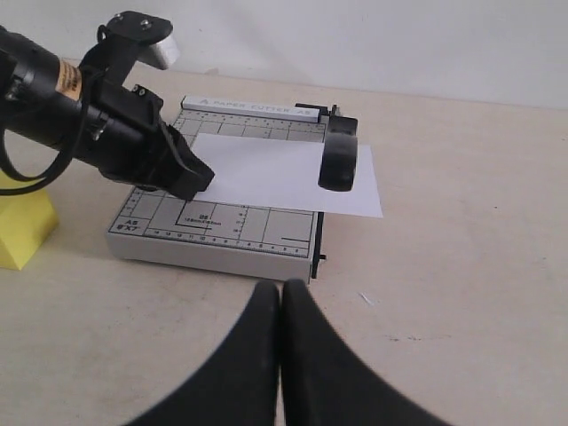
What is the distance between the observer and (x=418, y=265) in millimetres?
405

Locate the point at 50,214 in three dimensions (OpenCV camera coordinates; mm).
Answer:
(-222, 20, 421)

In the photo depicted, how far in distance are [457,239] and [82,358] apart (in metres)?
0.346

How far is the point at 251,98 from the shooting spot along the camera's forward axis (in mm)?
633

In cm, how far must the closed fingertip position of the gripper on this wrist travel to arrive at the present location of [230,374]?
4.8

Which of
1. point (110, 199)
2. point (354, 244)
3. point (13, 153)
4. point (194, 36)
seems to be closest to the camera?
point (354, 244)

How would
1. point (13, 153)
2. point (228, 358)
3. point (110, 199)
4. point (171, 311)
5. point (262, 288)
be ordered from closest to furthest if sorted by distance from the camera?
point (228, 358) → point (262, 288) → point (171, 311) → point (110, 199) → point (13, 153)

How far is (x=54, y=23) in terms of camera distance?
670 mm

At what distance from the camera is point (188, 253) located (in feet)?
1.235

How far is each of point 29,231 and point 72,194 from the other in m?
0.078

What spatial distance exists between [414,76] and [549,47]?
0.166 metres

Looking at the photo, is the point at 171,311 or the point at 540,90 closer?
the point at 171,311

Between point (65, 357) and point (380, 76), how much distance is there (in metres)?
0.519

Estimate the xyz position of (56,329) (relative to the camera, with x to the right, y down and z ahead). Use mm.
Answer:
(-179, 108, 349)

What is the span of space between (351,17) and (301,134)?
0.200 m

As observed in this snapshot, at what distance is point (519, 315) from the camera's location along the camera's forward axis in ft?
1.206

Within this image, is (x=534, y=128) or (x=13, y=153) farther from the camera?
(x=534, y=128)

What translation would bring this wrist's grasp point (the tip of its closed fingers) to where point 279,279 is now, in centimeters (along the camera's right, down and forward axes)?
(-0.3, 4.2, 25.9)

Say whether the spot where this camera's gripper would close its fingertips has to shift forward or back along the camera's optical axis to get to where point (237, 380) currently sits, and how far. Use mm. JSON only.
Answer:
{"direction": "back", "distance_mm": 49}

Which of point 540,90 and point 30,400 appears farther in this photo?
point 540,90

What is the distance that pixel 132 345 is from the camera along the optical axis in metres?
0.340

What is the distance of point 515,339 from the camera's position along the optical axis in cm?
35.1

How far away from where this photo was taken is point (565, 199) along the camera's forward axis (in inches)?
18.85

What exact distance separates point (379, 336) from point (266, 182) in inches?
6.91

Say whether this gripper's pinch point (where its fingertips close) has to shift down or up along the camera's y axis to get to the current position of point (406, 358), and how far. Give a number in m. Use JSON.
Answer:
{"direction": "down", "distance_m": 0.094}

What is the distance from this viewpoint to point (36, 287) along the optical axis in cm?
37.9

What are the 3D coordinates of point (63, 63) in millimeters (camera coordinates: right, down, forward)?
(-144, -85, 289)
